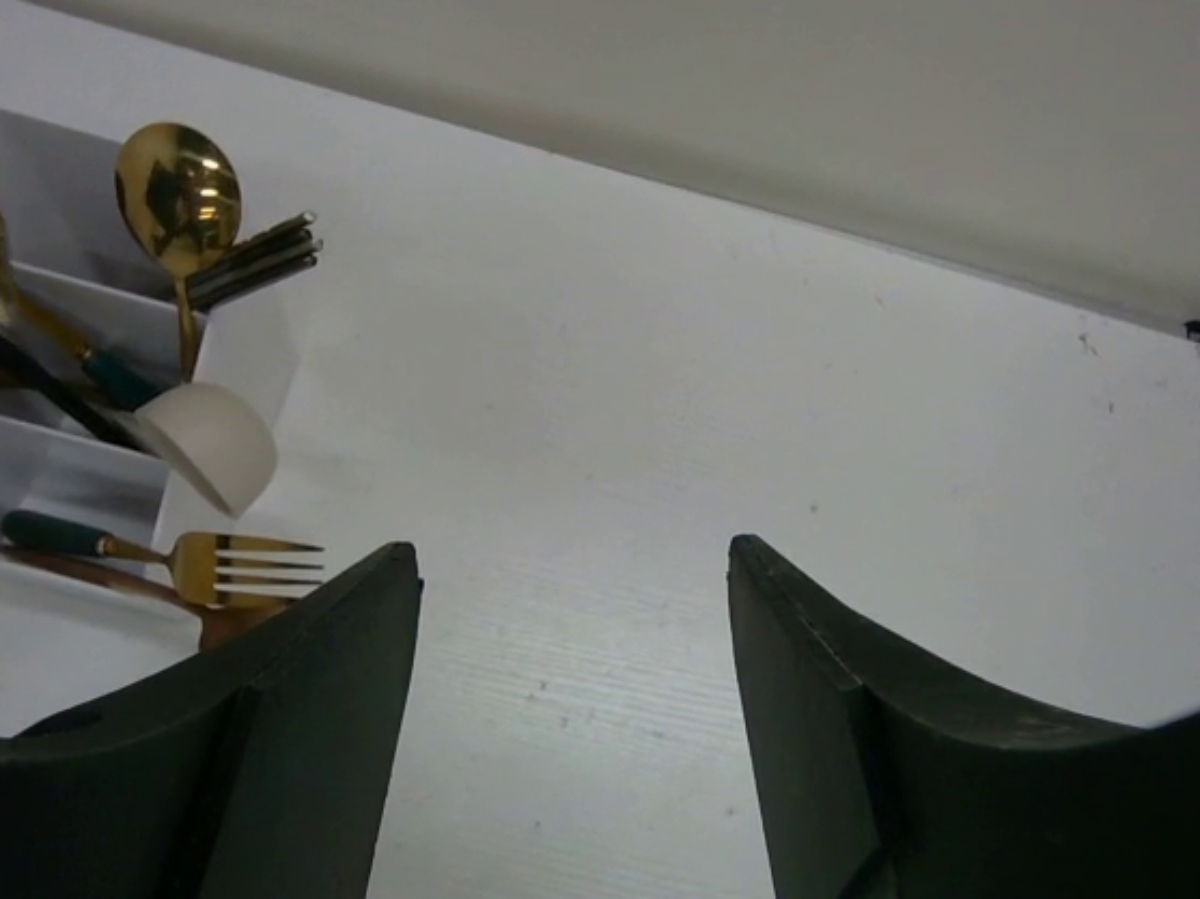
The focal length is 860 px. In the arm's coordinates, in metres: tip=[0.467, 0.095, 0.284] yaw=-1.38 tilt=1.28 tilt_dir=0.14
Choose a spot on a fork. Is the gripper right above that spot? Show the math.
Fork: at (207, 561)
Where the gripper would land: (502, 713)
Gap right in the picture ≈ -0.103 m
Gap up in the picture ≈ 0.035 m
Picture right, in the arm's axes = (cos(yaw), sin(yaw)) = (cos(-1.38), sin(-1.38)) = (0.190, -0.982)
Picture up, in the arm's axes = (-sin(yaw), cos(yaw)) = (0.982, 0.190)
Move = gap right × picture right + gap up × picture up = -0.103 × (0.190, -0.982) + 0.035 × (0.982, 0.190) = (0.015, 0.108) m
New position = tip + move = (0.467, 0.095) + (0.015, 0.108) = (0.482, 0.203) m
Length of the move = √(0.015² + 0.108²) = 0.109 m
Lined up (within 0.02 m)? 0.109 ≥ 0.02, so no
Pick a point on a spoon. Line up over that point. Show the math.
Spoon: at (175, 182)
Where the gripper would land: (502, 713)
Gap right in the picture ≈ -0.115 m
Gap up in the picture ≈ 0.139 m
Picture right, in the arm's axes = (cos(yaw), sin(yaw)) = (cos(-1.38), sin(-1.38)) = (0.190, -0.982)
Picture up, in the arm's axes = (-sin(yaw), cos(yaw)) = (0.982, 0.190)
Move = gap right × picture right + gap up × picture up = -0.115 × (0.190, -0.982) + 0.139 × (0.982, 0.190) = (0.115, 0.139) m
New position = tip + move = (0.467, 0.095) + (0.115, 0.139) = (0.582, 0.234) m
Length of the move = √(0.115² + 0.139²) = 0.180 m
Already lined up (within 0.02 m)? 0.180 ≥ 0.02, so no
